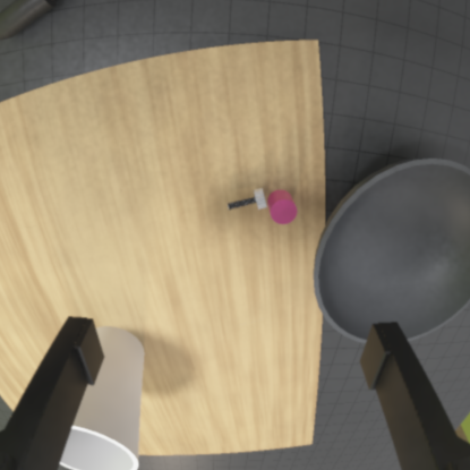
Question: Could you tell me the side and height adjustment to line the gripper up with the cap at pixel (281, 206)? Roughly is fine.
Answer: 3cm right and 1cm up should do it.

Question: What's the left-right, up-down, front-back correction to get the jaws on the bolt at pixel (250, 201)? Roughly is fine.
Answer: 1cm right, 1cm up and 11cm forward in the hand's frame.

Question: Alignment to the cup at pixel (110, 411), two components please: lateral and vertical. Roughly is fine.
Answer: 8cm left and 9cm down, roughly.

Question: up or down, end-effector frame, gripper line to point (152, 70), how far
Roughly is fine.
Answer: Shift 9cm up to line up.

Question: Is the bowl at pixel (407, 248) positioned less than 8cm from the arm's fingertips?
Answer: no

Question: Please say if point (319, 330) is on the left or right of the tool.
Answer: Right, as far as I can tell.

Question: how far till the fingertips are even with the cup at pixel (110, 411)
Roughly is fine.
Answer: 3cm or so.

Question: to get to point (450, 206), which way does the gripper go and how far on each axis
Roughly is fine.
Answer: 14cm right, 1cm up and 11cm forward from the fingertips.

